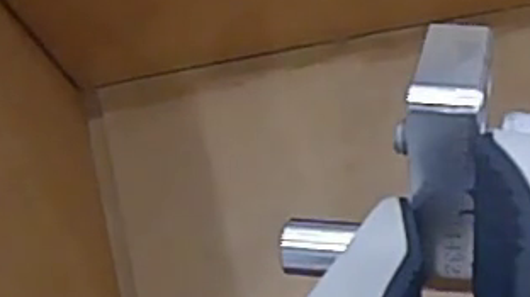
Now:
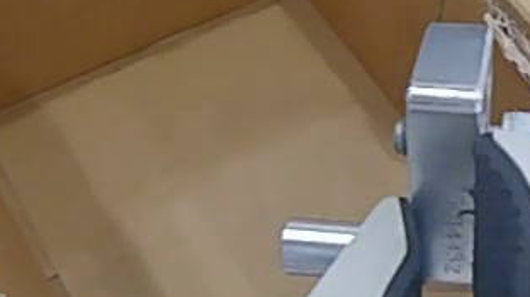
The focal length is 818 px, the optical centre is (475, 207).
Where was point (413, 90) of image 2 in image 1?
moved
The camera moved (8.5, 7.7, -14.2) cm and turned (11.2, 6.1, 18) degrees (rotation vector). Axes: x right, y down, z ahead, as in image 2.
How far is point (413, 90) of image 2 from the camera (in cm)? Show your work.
In image 1: it moved, so can't triangulate
Estimated depth ≈ 11.9 cm
